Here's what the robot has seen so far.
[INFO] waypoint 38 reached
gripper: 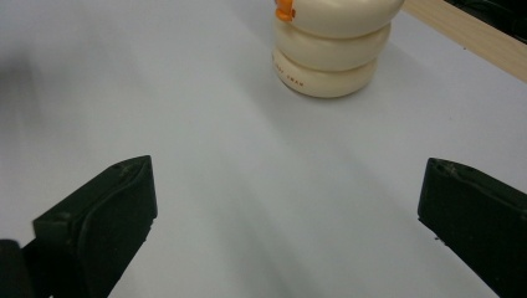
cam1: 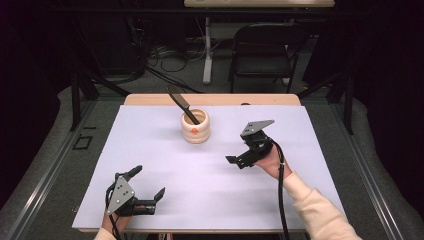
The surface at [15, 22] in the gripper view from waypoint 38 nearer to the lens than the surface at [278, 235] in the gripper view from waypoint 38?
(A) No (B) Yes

A

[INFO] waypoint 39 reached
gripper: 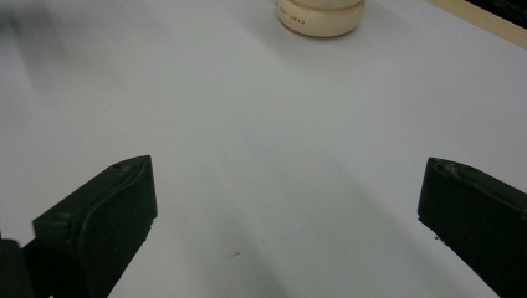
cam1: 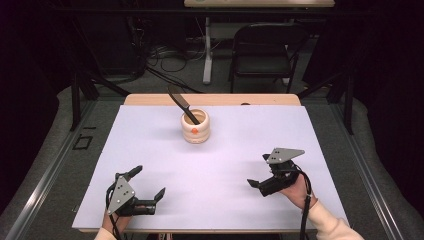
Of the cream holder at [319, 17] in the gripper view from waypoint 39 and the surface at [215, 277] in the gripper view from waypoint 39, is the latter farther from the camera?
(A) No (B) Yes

A

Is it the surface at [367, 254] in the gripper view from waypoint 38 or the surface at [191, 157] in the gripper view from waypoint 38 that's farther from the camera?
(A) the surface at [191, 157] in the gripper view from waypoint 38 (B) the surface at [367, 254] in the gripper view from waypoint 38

A

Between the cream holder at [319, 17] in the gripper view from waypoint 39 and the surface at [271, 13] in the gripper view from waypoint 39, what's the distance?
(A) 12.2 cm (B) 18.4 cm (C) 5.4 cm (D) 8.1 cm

D

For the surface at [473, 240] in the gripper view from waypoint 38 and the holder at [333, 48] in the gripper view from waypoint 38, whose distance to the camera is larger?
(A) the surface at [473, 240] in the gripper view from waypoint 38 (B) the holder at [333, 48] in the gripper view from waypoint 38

B

